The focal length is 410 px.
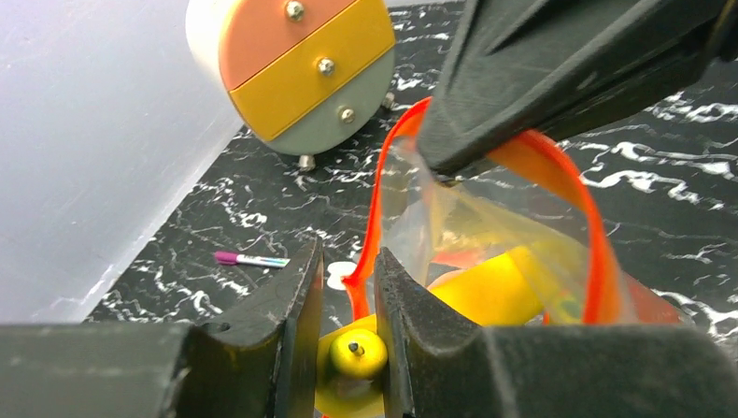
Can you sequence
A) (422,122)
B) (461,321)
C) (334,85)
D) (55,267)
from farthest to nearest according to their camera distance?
(55,267)
(334,85)
(422,122)
(461,321)

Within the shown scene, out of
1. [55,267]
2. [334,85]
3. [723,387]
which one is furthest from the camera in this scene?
[55,267]

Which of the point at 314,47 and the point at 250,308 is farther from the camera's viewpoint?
the point at 314,47

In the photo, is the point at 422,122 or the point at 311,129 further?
the point at 311,129

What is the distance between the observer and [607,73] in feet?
0.329

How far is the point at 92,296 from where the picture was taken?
1.929 ft

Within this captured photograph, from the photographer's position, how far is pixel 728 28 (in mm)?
107

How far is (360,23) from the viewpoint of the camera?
49.2 cm

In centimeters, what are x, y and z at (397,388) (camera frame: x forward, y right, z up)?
(7.9, 0.6, -3.5)

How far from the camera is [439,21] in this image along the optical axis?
28.23 inches

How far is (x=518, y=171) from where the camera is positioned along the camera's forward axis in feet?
0.377

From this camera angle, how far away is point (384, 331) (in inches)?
4.07

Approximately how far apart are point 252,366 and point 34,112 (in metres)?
0.631

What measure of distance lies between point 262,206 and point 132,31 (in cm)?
32.3

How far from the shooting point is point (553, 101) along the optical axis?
4.01 inches

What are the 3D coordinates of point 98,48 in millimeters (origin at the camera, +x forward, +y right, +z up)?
(545, -379, 225)

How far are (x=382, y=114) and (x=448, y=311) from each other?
55.1 centimetres

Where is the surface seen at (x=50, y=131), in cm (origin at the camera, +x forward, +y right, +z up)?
(52.0, -42.7, 10.4)

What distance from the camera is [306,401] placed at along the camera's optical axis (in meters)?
0.100

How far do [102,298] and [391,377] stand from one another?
646mm

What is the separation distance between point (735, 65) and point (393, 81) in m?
0.417

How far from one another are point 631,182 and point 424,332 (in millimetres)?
420

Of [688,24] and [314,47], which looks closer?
[688,24]
